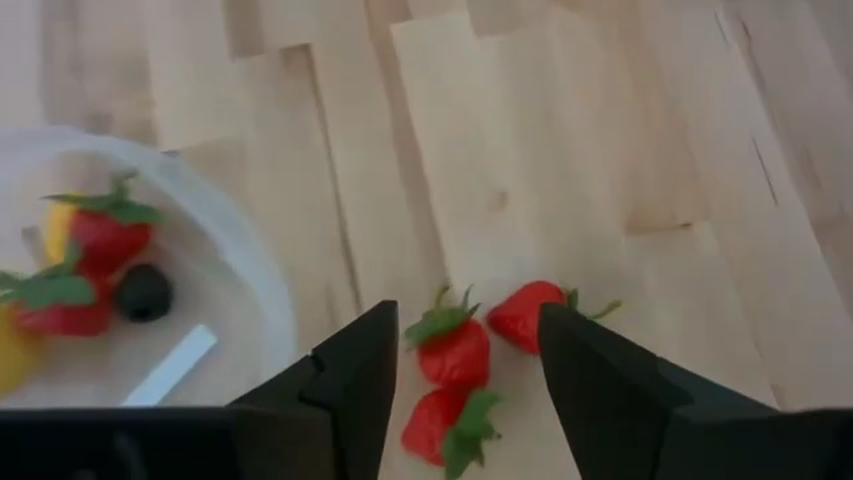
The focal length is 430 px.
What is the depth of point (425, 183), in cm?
21.6
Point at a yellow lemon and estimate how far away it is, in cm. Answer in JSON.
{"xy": [21, 346], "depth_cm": 17.2}
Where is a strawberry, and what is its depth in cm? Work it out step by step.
Position in the image: (448, 335)
Endpoints: (418, 352), (485, 330)
Size in the image = √((485 - 418)² + (352 - 330)²) = 71 px
Real size ≈ 2.9 cm
Distance = focal length · real size / size in the image = 430 · 2.9 / 71 = 17.6 cm
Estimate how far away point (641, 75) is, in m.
0.225
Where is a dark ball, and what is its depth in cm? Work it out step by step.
Position in the image: (143, 291)
Endpoints: (143, 264), (143, 322)
Size in the image = 322 - 264 = 58 px
Real size ≈ 2.5 cm
Distance = focal length · real size / size in the image = 430 · 2.5 / 58 = 18.5 cm
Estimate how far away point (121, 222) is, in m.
0.183
